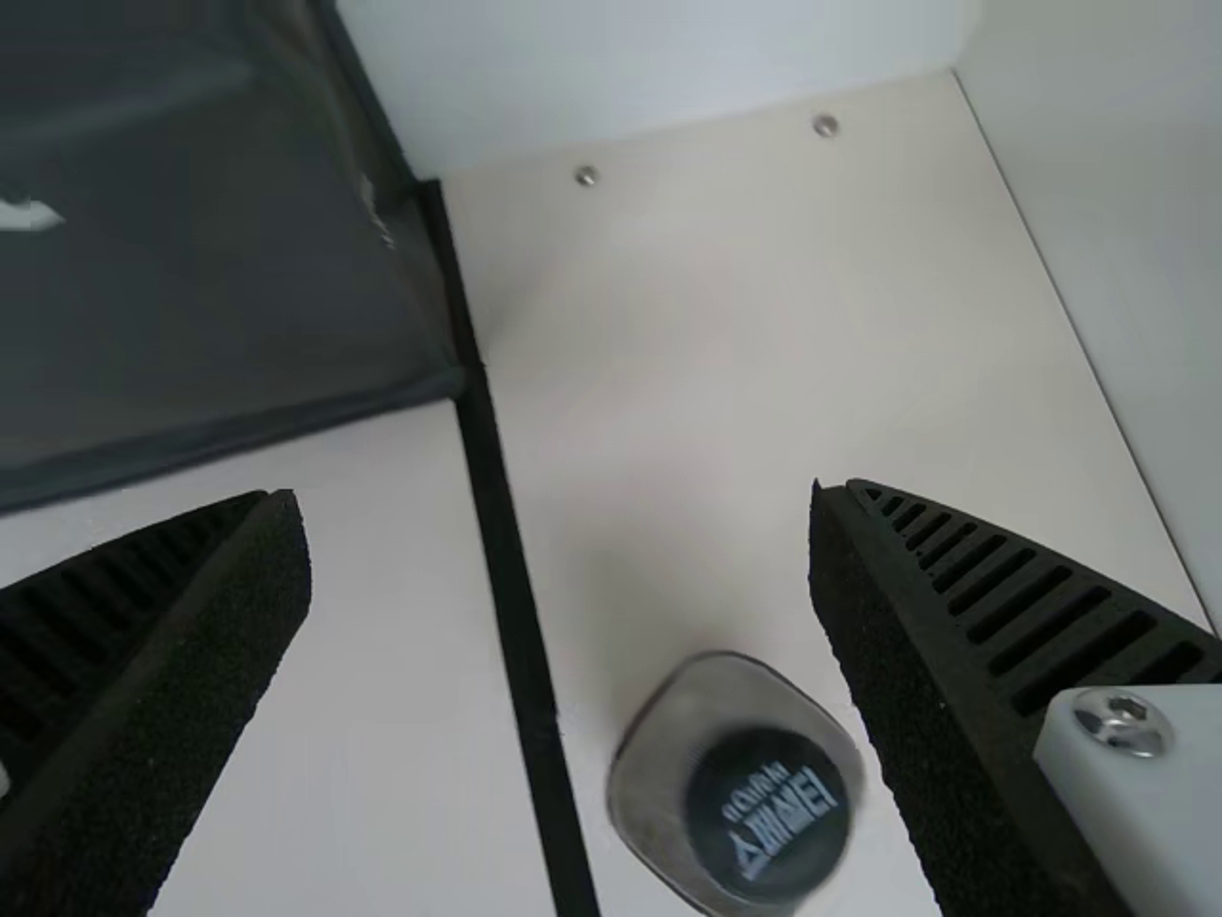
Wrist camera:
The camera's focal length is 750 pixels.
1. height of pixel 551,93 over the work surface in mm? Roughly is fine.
Around 42 millimetres.
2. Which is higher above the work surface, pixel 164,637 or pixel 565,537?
Pixel 164,637.
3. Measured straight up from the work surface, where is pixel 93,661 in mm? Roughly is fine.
Around 272 millimetres.
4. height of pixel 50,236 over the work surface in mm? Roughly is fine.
Around 178 millimetres.
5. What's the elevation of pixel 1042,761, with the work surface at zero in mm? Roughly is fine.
Around 282 millimetres.
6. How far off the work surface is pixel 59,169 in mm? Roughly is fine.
Around 198 millimetres.
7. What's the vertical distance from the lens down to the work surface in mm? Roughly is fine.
Around 351 millimetres.
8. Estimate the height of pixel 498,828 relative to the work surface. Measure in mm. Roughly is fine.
Around 0 millimetres.
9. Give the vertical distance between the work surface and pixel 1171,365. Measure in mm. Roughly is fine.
Around 40 millimetres.
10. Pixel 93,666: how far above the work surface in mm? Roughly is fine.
Around 273 millimetres.
